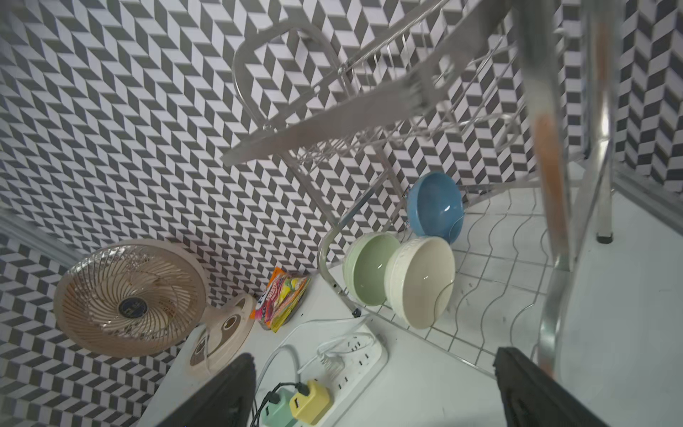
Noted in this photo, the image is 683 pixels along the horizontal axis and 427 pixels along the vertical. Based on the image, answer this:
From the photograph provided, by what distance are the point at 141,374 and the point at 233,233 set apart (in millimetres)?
502

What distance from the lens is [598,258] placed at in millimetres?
308

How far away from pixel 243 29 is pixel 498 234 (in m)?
0.49

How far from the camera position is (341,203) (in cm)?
52.9

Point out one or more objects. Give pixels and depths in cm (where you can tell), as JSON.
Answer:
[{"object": "green adapter", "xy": [278, 406]}, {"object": "yellow adapter", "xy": [310, 401], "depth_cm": 31.7}, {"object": "white plug", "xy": [331, 360], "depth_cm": 39.8}]

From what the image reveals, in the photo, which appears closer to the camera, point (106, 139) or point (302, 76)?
point (302, 76)

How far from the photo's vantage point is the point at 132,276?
1.645 ft

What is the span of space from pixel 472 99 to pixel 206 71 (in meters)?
0.44

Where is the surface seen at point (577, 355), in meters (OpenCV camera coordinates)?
(0.248, 0.138, 0.258)

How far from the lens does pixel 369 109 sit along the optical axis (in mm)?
125

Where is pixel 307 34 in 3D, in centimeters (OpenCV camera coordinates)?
(-5.9, -24.8, 34.6)

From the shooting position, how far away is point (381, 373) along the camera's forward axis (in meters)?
0.34

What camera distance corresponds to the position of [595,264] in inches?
12.00

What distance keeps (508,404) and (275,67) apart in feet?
1.47

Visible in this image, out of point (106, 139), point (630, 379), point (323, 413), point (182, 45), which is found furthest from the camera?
point (106, 139)

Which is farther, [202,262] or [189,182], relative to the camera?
[202,262]

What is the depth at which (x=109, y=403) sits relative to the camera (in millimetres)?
617

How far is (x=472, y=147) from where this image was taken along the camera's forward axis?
1.410 ft
